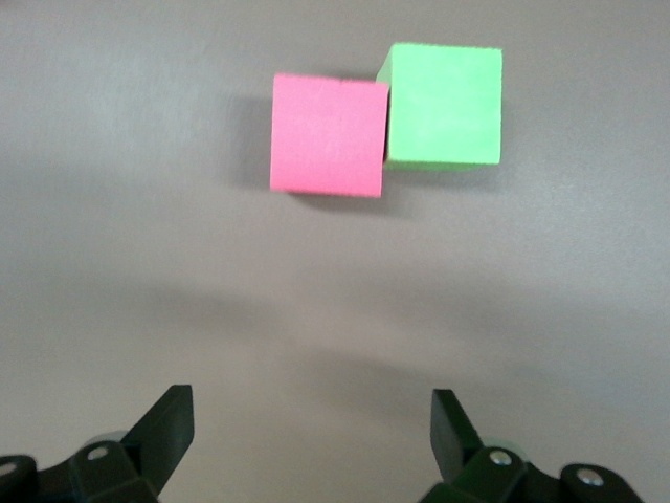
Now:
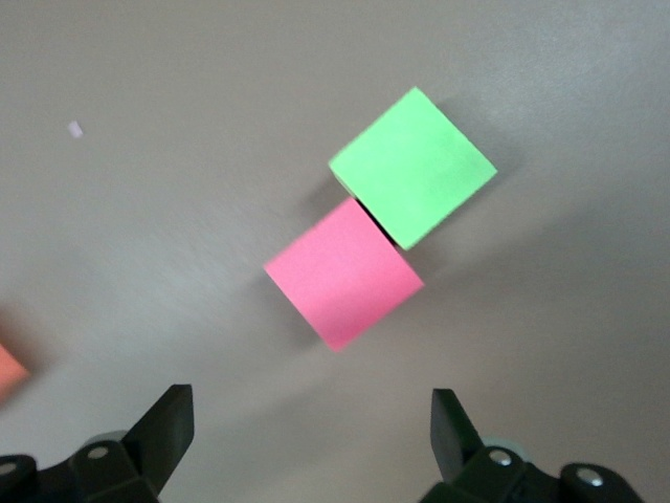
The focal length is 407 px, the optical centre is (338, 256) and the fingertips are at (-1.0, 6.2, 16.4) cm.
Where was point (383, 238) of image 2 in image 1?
[382, 136]
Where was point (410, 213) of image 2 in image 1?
[417, 137]
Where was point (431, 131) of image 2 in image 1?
[483, 91]
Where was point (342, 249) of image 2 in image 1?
[346, 116]
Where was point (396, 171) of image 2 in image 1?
[434, 96]
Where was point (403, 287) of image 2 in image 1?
[364, 186]
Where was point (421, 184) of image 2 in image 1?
[442, 123]
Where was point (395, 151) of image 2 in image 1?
[446, 81]
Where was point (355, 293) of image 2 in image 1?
[326, 158]
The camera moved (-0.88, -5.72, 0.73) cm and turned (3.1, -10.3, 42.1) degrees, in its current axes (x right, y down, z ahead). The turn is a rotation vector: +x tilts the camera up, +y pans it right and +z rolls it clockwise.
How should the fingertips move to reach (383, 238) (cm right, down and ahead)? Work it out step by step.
Same point in image 1: (382, 136)
Lens distortion: small
With the camera's turn undone = (382, 136) rotated by (-3.1, 10.3, -42.1) degrees = (365, 132)
Parallax in y = 132 - 238 = -106 px
Pixels from centre = 132 - 256 = -124 px
Depth = (focal length × move down - pixels from centre × move ahead) / parallax = (407 × (-5.72) - (-124) × 0.73) / (-106) = (-2328.04 - (-90.52)) / (-106) = -2237.52 / (-106) = 21.1 cm
Right of the camera = (x - centre x) × depth / focal length = (383 - 338) × 21.1 / 407 = 2.3 cm
Down from the camera = (y - centre y) × depth / focal length = (238 - 256) × 21.1 / 407 = -0.9 cm
Offset = (right, down, depth) - fingertips = (2.3, -0.9, 21.1) - (-1.0, 6.2, 16.4) = (3.3, -7.1, 4.7) cm
Would closing now pinch that exact spot? no
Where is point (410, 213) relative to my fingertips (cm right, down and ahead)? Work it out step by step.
Same point in image 1: (417, 137)
Lens distortion: small
With the camera's turn undone = (417, 137) rotated by (-3.1, 10.3, -42.1) degrees = (391, 107)
Parallax in y = 107 - 213 = -106 px
Pixels from centre = 107 - 256 = -149 px
Depth = (focal length × move down - pixels from centre × move ahead) / parallax = (407 × (-5.72) - (-149) × 0.73) / (-106) = (-2328.04 - (-108.77)) / (-106) = -2219.27 / (-106) = 20.9 cm
Right of the camera = (x - centre x) × depth / focal length = (410 - 338) × 20.9 / 407 = 3.7 cm
Down from the camera = (y - centre y) × depth / focal length = (213 - 256) × 20.9 / 407 = -2.2 cm
Offset = (right, down, depth) - fingertips = (3.7, -2.2, 20.9) - (-1.0, 6.2, 16.4) = (4.7, -8.4, 4.5) cm
Would closing now pinch that exact spot? no
